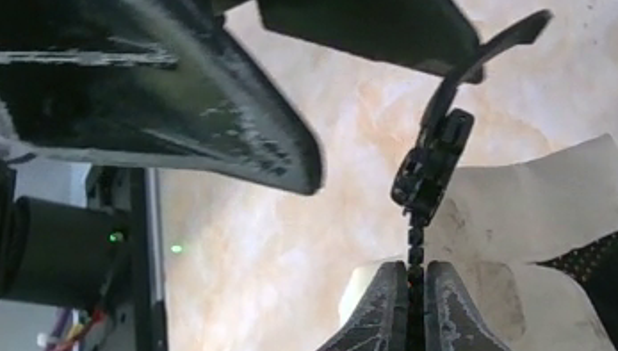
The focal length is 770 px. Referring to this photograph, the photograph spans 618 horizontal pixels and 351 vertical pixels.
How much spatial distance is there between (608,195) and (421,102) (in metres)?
0.122

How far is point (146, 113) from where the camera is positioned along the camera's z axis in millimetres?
172

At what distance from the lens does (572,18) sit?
0.798ft

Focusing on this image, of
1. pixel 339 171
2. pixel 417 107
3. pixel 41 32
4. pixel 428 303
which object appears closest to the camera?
pixel 428 303

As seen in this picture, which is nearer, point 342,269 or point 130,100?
point 130,100

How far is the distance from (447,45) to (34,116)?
0.311ft

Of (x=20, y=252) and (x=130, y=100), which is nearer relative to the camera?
(x=130, y=100)

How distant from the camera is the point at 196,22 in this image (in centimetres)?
14.6

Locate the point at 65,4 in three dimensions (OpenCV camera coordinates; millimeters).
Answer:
(-50, -36, 172)

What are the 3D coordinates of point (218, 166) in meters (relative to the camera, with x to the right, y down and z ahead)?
(-0.018, -0.002, 0.161)

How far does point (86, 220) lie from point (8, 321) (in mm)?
251

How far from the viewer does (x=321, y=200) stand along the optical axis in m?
0.349

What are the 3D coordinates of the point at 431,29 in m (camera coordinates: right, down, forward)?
(0.027, -0.032, 0.168)

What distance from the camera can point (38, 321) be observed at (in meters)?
0.627

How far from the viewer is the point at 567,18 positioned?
0.805ft

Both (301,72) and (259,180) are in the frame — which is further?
(301,72)

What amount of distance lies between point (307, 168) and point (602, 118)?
121mm

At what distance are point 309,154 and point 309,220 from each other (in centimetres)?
21.2

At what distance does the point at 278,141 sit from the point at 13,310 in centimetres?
60.3

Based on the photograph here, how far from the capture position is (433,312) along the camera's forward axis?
11.2 cm

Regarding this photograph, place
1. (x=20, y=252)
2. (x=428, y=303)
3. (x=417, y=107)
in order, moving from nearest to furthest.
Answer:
(x=428, y=303) → (x=417, y=107) → (x=20, y=252)

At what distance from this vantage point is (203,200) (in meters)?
0.453

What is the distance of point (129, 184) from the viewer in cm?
52.2
